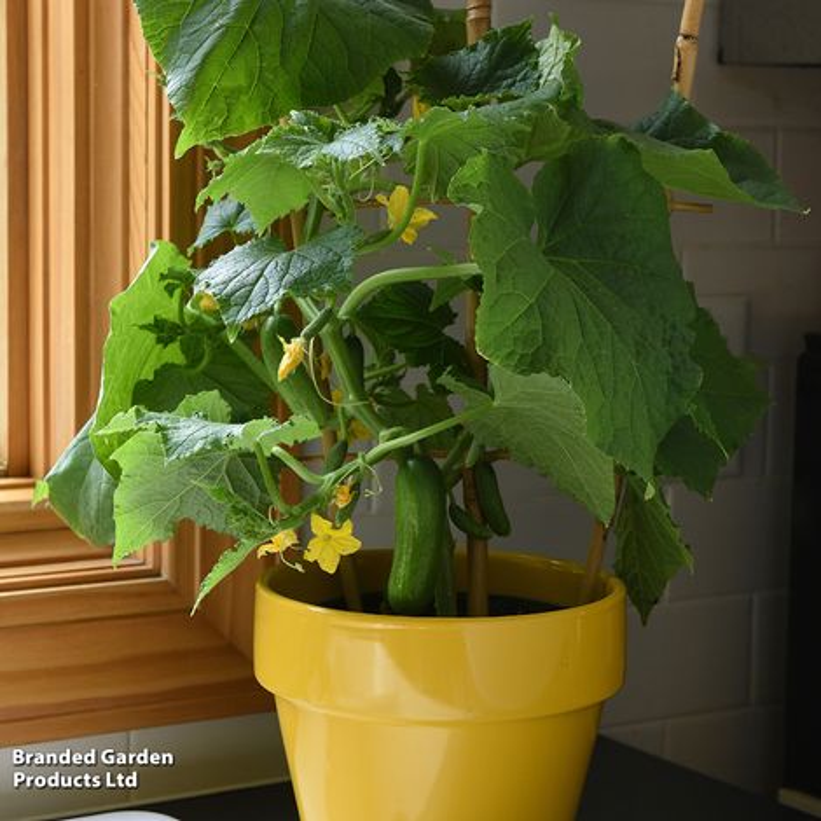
> Depth reading at the plant pot rim at pixel [442, 648], in meters? Leave out the unit.
1.68
> What is the distance between the camera and the small cucumber at pixel [416, 535], in meters? Leave out the unit.
1.69
> Depth reading at the plant stem at pixel [402, 278], in meters? Leave out the unit.
1.66
> Out of point [56, 271] and the green leaf at pixel [587, 289], which is closer in?
green leaf at pixel [587, 289]
